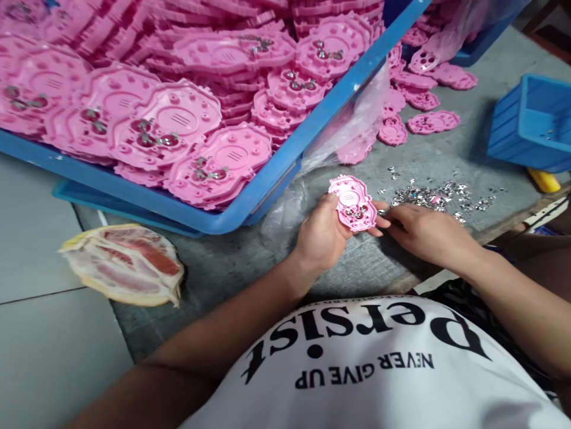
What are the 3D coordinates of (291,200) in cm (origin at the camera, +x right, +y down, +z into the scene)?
(1.1, -2.9, 28.9)

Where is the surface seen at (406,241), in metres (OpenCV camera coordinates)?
(0.148, 0.044, 0.207)

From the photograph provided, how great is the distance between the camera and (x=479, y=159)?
0.895 feet

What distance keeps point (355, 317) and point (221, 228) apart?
16.5cm

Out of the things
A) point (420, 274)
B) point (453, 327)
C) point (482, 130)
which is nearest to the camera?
point (453, 327)

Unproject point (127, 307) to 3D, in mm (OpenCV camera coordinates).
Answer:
(-221, 175, 318)

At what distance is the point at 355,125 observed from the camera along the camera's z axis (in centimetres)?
26.7

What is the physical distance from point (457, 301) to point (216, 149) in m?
0.472

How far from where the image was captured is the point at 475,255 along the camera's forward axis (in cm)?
16.3

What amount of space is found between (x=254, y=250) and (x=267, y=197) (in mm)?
120

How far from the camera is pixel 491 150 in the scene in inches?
9.50

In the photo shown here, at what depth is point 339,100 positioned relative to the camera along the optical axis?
16.6 centimetres

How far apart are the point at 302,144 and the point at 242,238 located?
8.19 inches

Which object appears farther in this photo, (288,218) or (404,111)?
(404,111)

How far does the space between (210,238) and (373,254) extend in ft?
0.828

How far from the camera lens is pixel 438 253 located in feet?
0.592

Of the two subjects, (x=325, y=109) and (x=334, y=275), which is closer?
(x=325, y=109)

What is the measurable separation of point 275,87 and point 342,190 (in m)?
0.150

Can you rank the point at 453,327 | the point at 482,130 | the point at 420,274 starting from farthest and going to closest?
1. the point at 482,130
2. the point at 420,274
3. the point at 453,327

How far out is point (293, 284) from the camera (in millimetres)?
215

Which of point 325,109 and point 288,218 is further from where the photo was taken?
point 288,218

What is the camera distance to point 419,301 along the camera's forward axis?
17.7cm

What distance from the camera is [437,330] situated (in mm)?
141
